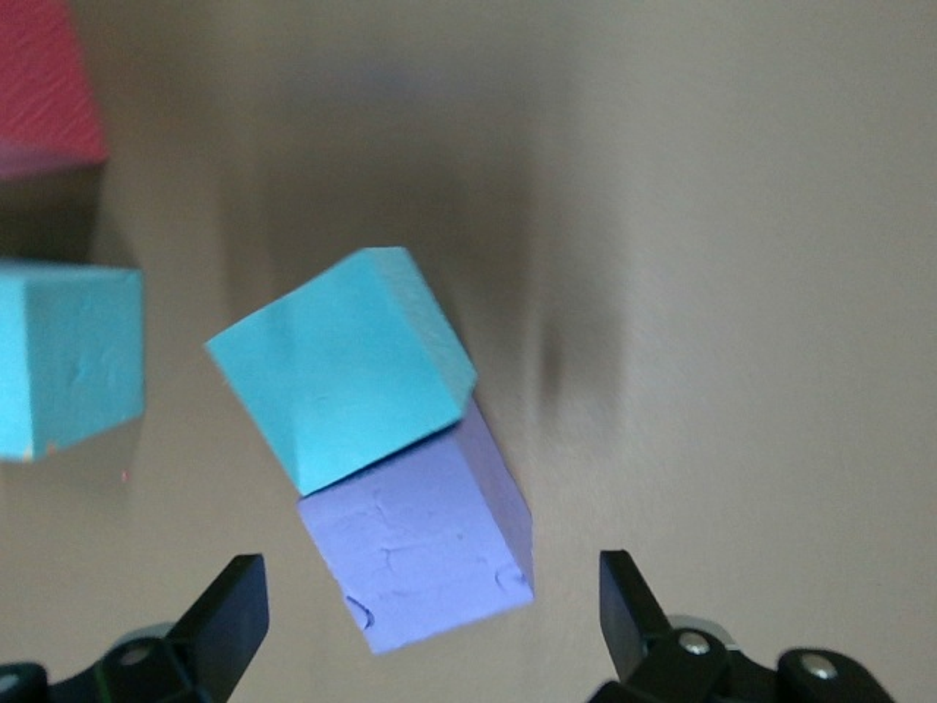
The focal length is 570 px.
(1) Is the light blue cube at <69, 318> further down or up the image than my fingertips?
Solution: up
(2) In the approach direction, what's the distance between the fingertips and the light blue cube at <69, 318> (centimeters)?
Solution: 4.5 centimeters
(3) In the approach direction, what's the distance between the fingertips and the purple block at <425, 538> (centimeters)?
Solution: 2.2 centimeters
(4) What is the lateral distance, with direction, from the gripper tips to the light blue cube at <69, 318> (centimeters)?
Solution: 13.1 centimeters to the left
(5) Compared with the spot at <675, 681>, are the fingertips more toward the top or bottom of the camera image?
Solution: top
